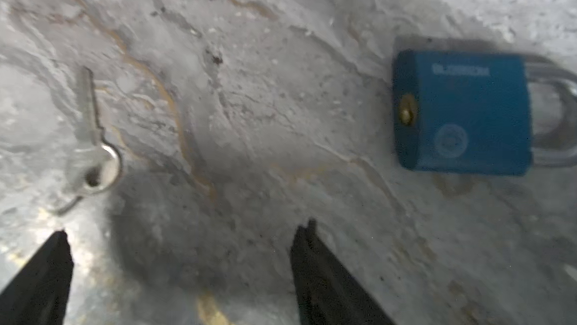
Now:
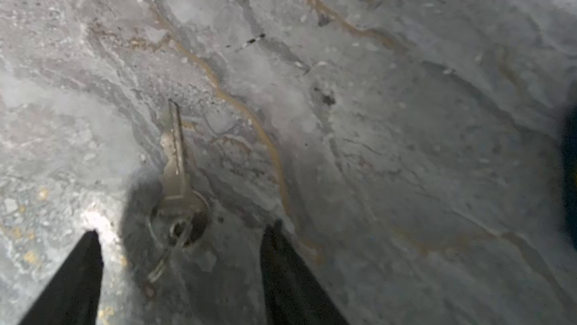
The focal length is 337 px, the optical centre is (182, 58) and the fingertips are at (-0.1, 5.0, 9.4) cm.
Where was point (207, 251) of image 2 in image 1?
[118, 196]
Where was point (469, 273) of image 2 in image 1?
[327, 193]
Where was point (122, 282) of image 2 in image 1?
[40, 231]
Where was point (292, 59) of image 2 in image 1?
[188, 28]
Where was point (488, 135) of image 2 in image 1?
[339, 82]
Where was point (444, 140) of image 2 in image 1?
[307, 88]
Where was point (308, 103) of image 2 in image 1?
[201, 64]
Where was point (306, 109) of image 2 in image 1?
[199, 69]
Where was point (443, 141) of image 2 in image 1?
[306, 89]
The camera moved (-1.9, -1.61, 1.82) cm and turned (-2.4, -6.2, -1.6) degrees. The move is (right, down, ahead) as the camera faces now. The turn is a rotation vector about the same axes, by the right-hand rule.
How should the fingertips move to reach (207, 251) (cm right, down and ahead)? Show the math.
Same point in image 1: (118, 196)
Lens distortion: small
Corrected for the turn = (118, 196) rotated by (2.4, 6.2, 1.6) degrees = (152, 177)
Parallax in y = 177 − 251 = -74 px
Pixels from centre = 177 − 58 = 119 px
Depth = (focal length × move down − pixels from centre × move ahead) ÷ parallax = (337 × (-1.61) − 119 × 1.82) ÷ (-74) = (-542.57 − 216.58) ÷ (-74) = -759.15 ÷ (-74) = 10.3 cm
Right of the camera ≈ 0.8 cm
Down from the camera ≈ 5.5 cm
Offset = (right, down, depth) − fingertips = (0.8, 5.5, 10.3) − (-0.1, 5.0, 9.4) = (0.9, 0.5, 0.9) cm
Between the fingers? maybe
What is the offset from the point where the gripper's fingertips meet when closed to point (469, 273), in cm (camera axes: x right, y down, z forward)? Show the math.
Same point in image 1: (327, 193)
Lens distortion: small
Corrected for the turn = (327, 193) rotated by (2.4, 6.2, 1.6) degrees = (366, 188)
Parallax in x = 366 − 469 = -103 px
Pixels from centre = 366 − 182 = 184 px
Depth = (focal length × move right − pixels from centre × move ahead) ÷ parallax = (337 × (-1.9) − 184 × 1.82) ÷ (-103) = (-640.3 − 334.88) ÷ (-103) = -975.18 ÷ (-103) = 9.5 cm
Right of the camera ≈ 8.1 cm
Down from the camera ≈ 5.7 cm
Offset = (right, down, depth) − fingertips = (8.1, 5.7, 9.5) − (-0.1, 5.0, 9.4) = (8.2, 0.7, 0.1) cm
Between the fingers? no
